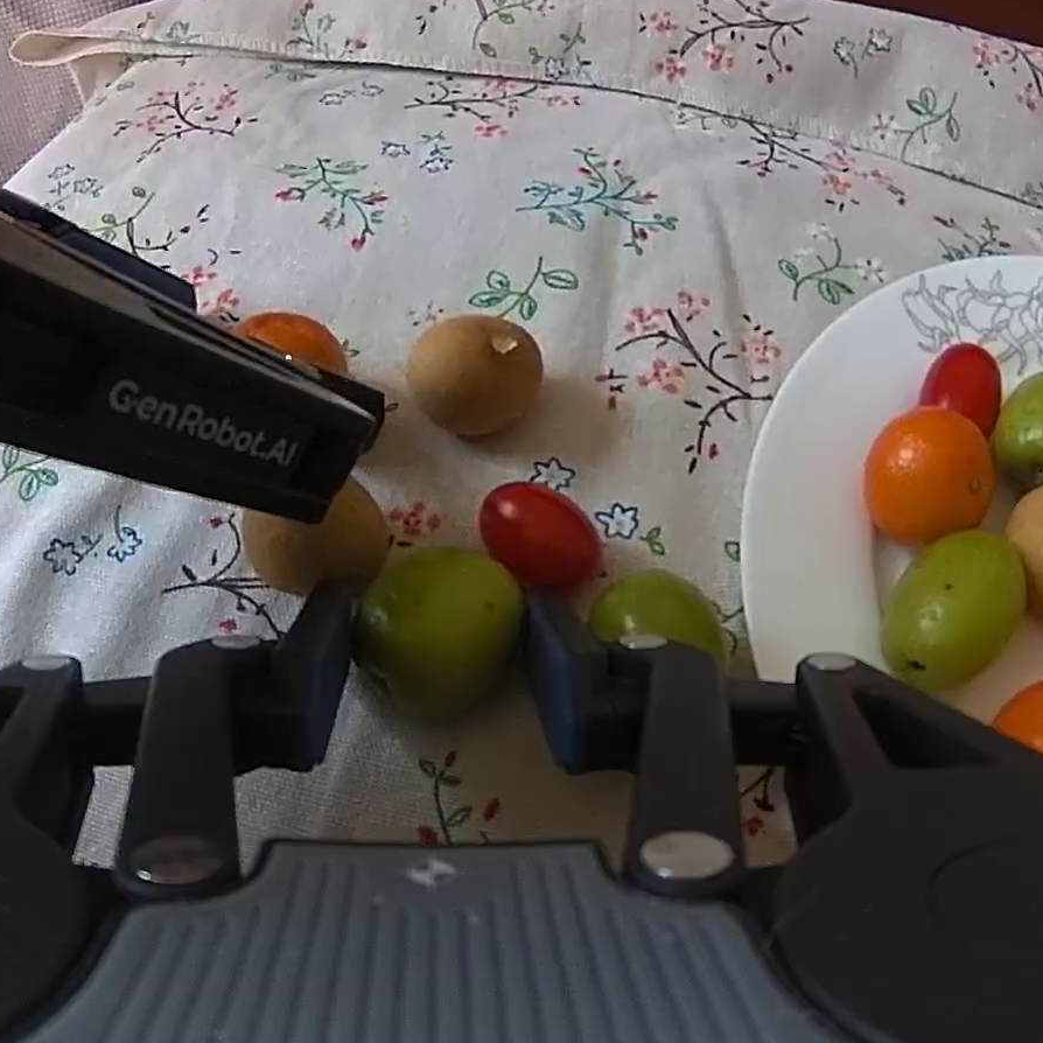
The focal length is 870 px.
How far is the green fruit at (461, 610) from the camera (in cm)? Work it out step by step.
Physical size ≈ 2.7 cm
Edges: (385, 687), (503, 568)
Size in the image = √((503 - 385)² + (687 - 568)²) = 168 px
Distance = focal length × physical size / size in the image = 870 × 2.7 / 168 = 14.0 cm
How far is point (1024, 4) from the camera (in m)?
0.254
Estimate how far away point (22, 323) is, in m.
0.087
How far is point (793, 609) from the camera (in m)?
0.155
